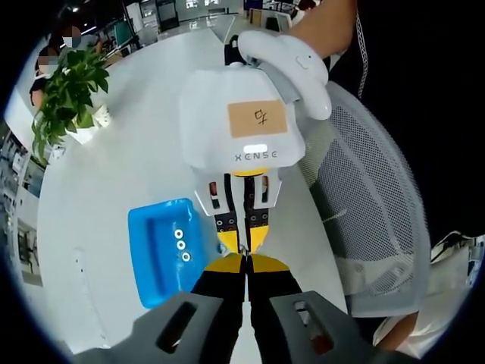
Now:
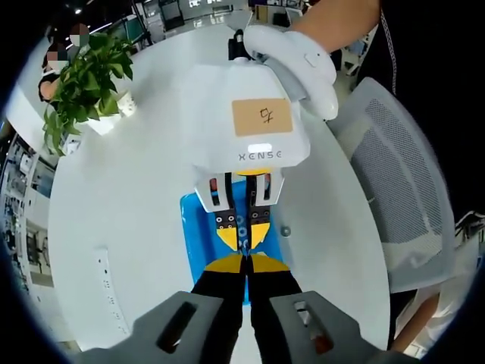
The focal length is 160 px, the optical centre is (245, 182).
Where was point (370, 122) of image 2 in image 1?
[334, 132]
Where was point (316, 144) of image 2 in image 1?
hidden
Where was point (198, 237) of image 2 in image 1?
[148, 247]
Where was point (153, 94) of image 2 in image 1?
[128, 105]
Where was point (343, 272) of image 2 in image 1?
hidden
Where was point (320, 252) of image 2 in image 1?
hidden
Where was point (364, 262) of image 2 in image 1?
[316, 286]
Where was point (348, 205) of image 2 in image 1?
[299, 225]
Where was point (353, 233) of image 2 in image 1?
[302, 256]
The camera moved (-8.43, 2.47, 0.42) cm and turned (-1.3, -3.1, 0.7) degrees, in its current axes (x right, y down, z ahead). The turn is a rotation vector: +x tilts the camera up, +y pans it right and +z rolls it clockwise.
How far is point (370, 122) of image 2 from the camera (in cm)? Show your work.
Same point in image 1: (334, 132)
Lens distortion: too large to triangulate
Depth ~ 24.8 cm
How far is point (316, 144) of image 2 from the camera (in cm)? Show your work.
Same point in image 1: hidden, so can't triangulate
Depth ~ 30.5 cm
